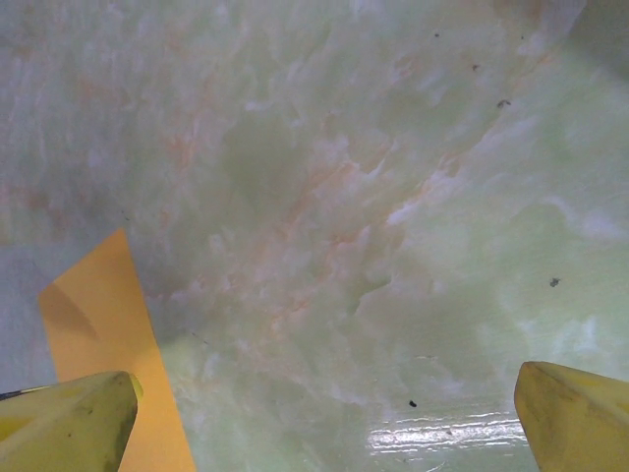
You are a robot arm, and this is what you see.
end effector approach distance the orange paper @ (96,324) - 0.210m
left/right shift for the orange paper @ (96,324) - 0.202m left
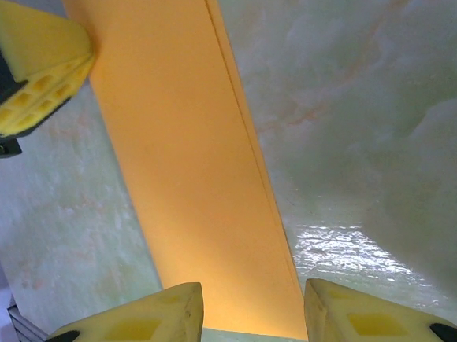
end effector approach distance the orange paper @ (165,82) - 0.084m
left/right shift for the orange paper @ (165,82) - 0.041m left
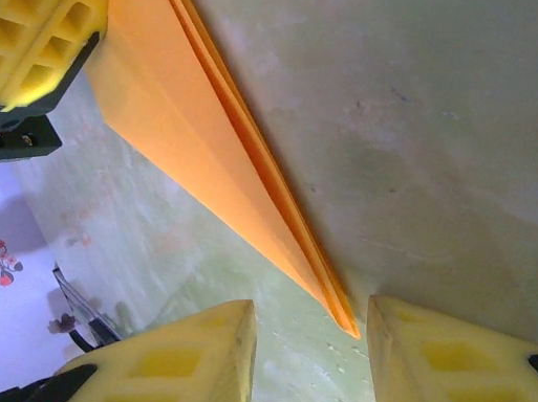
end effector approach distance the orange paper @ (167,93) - 0.053m
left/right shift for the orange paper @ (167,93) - 0.044m left
